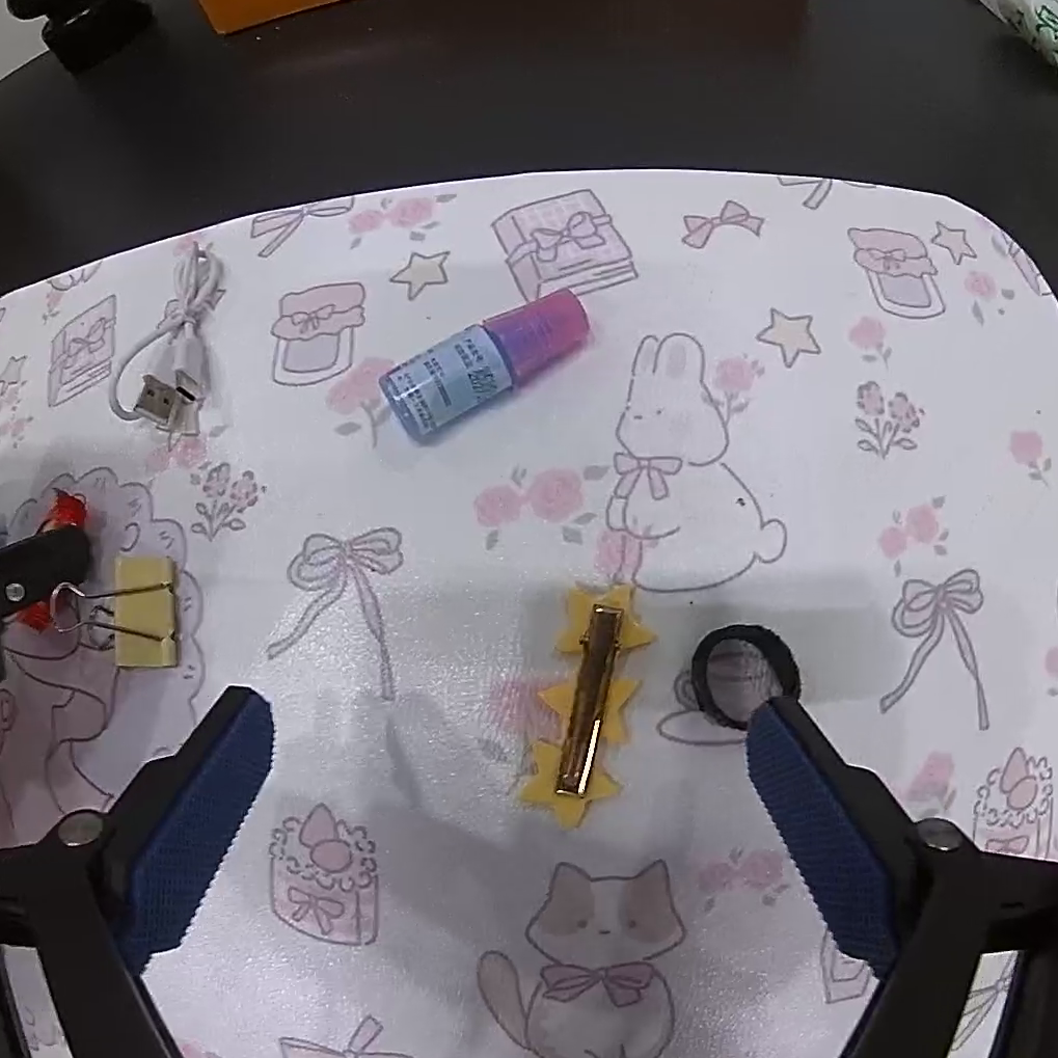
Input: Cutting a strip off one side of this photo to lose the pale yellow binder clip at <146, 612> but keep the gold hair clip at <591, 704>, which side should I cut, right or left?
Output: Left
Input: Measuring each object's horizontal distance from the right edge of the image, which is closer, the pale yellow binder clip at <146, 612> or the gold hair clip at <591, 704>?
Output: The gold hair clip
Input: Sweeping a ruler's edge bottom-to-top across the picture, which object does it meet first, the blue-labelled bottle at <484, 367> or the gold hair clip at <591, 704>?
Output: The gold hair clip
